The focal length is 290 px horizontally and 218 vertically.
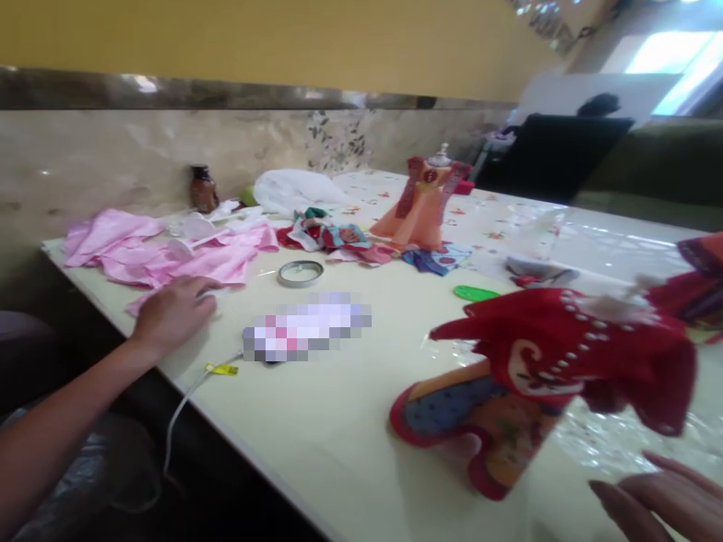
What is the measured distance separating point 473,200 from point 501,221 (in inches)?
7.66

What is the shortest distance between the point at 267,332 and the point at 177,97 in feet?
2.171

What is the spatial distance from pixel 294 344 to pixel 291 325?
0.034 m

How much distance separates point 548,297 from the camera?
179 mm

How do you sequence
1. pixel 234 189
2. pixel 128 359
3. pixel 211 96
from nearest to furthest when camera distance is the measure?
pixel 128 359 < pixel 211 96 < pixel 234 189

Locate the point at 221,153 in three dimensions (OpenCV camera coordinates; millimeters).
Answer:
(-369, -412, 687)

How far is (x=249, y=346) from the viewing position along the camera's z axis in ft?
1.203

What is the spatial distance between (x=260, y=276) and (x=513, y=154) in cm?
217.4

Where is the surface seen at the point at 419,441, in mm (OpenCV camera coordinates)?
(48, 203, 280)

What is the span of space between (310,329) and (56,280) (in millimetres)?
600

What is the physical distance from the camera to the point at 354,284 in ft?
1.675

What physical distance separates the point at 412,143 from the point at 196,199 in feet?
4.073

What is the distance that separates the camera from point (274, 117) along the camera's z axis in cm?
74.6

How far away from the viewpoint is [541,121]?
1896mm

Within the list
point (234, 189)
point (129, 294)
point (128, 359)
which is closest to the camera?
point (128, 359)

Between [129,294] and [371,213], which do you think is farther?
[371,213]

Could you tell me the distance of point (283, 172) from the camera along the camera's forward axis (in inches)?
30.97

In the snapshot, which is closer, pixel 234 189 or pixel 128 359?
pixel 128 359

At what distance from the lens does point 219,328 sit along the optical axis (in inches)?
14.74

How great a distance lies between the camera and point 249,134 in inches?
28.17

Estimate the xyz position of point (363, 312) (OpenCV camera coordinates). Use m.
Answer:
(-0.002, 0.075, 0.409)

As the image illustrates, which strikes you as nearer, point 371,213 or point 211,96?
point 211,96

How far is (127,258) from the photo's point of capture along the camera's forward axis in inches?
18.41
